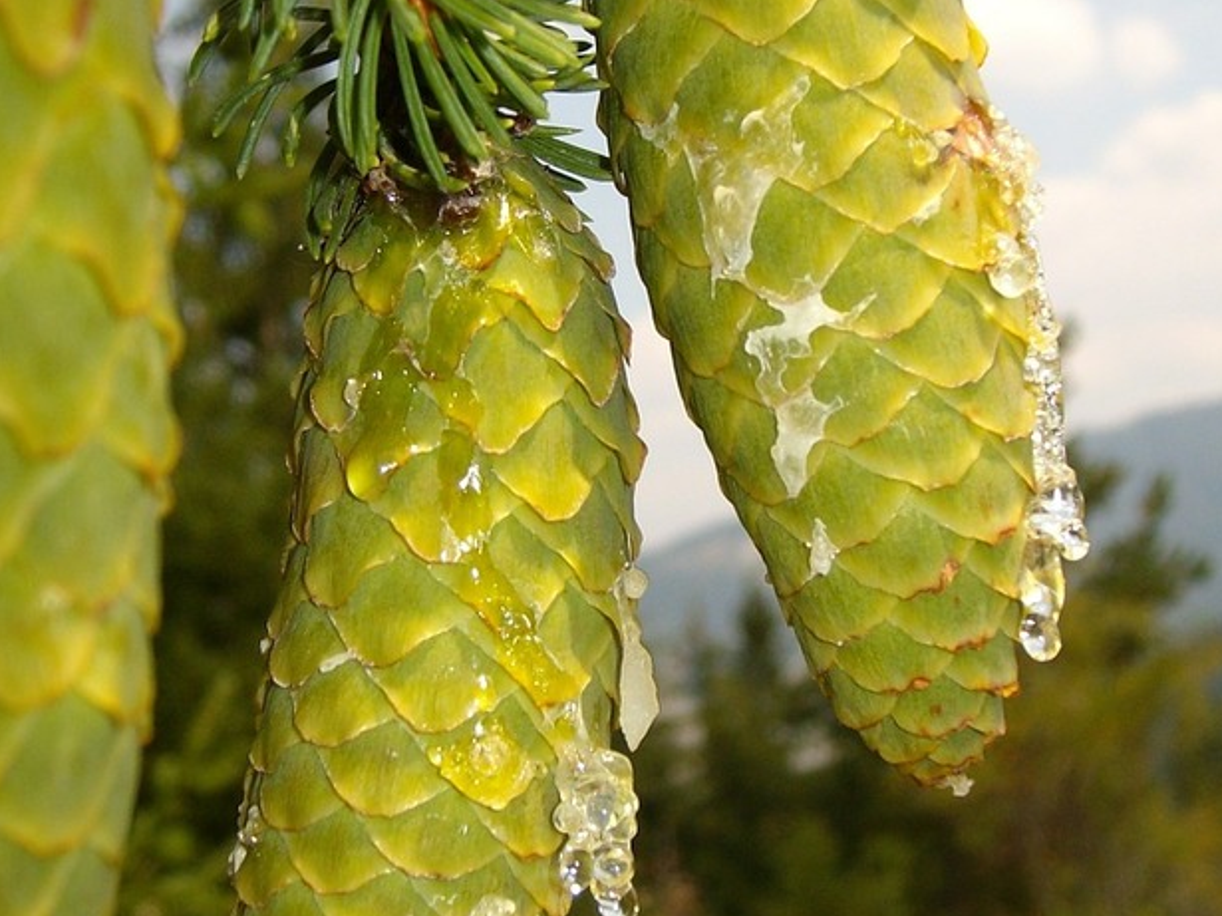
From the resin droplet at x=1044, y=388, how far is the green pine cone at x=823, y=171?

In the real scene, the resin droplet at x=1044, y=388 and the green pine cone at x=823, y=171 are separated by 33 millimeters, point to point.

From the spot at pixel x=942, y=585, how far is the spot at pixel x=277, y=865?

In the real scene, the spot at pixel x=942, y=585 and the spot at pixel x=277, y=865 are separated by 65 millimeters, point to point.

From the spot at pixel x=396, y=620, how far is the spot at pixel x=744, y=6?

In the real scene, the spot at pixel x=396, y=620 and the spot at pixel x=744, y=6 are separated by 63 millimeters, point to point.

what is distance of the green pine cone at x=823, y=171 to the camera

The photo places the green pine cone at x=823, y=171 at a depth of 190 millimeters.

